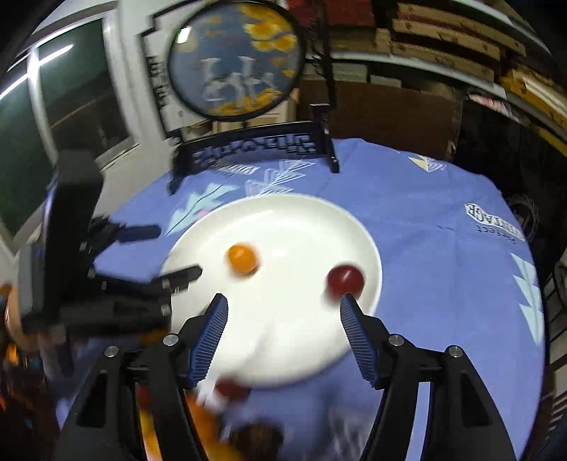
what is distance between the spot at (284, 187) and the spot at (294, 236)
Report lengths in cm. Tell me briefly.
Approximately 14.8 centimeters.

What's the distance to the spot at (284, 187) from the camera position in cm? Tell me briefly.
I'd say 40.8 centimeters.

i need the depth for the spot at (137, 96)
Report lengths in cm. Tell me briefly.
That's 85.6 centimeters.

Estimate the distance from the camera to the spot at (245, 235). Report lengths in cm. Tell me briefly.
31.1 centimeters.

